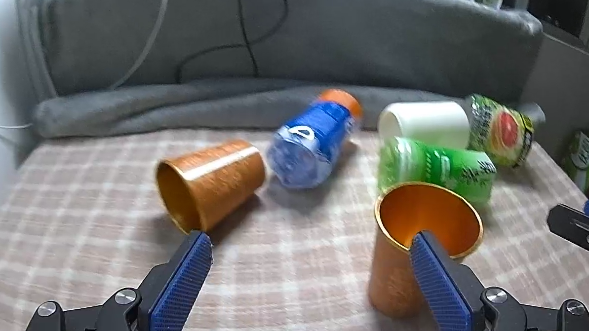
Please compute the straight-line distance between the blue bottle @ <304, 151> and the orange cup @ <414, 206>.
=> 10.9 cm
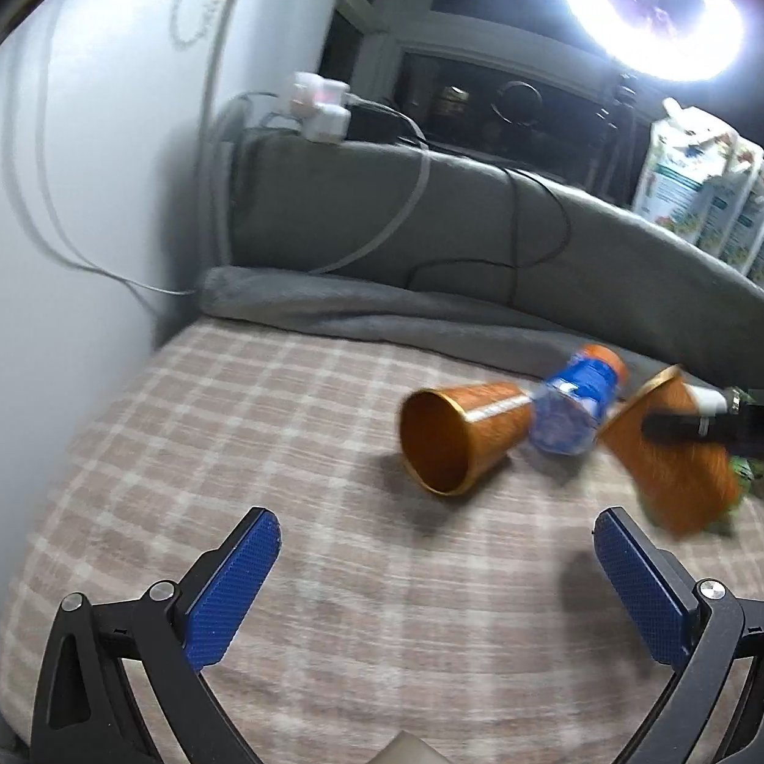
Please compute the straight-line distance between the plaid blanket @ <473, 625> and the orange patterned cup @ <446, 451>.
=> 13.1 cm
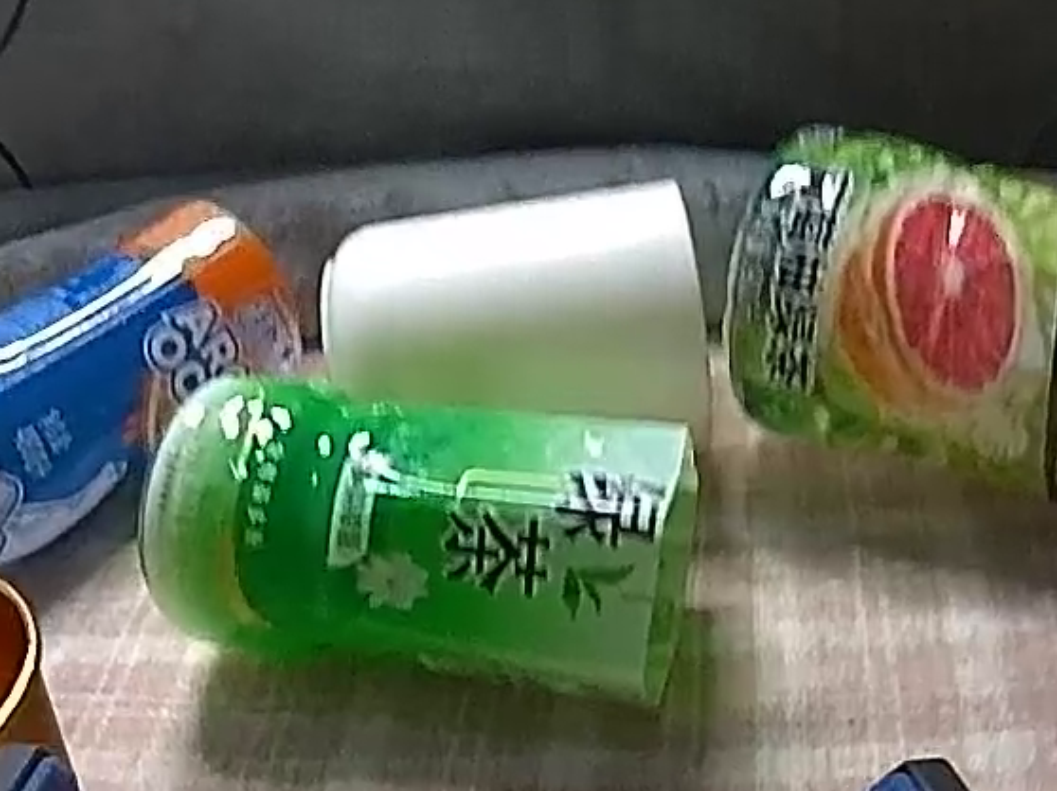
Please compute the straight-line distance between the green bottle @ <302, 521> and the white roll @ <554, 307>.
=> 8.5 cm
